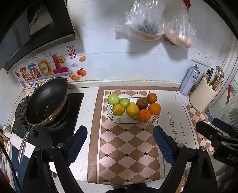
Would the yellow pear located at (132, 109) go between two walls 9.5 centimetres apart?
Yes.
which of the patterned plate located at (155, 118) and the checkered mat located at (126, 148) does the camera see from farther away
The patterned plate.
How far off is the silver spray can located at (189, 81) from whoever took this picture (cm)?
46.2 centimetres.
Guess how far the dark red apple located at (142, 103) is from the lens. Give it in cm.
43.9 centimetres.
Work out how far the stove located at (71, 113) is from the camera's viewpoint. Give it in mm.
462 millimetres.
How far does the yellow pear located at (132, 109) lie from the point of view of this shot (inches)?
16.2 inches.
